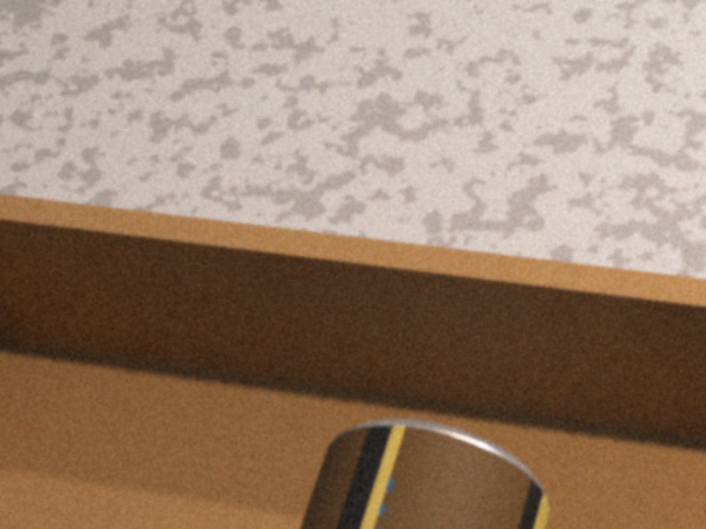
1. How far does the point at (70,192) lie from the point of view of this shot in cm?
80.4
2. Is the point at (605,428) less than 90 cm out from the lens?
Yep
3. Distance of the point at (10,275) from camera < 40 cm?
Nope
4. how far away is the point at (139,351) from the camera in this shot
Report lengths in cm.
73.3
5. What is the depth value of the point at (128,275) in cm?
69.7
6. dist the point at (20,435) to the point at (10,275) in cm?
5.9
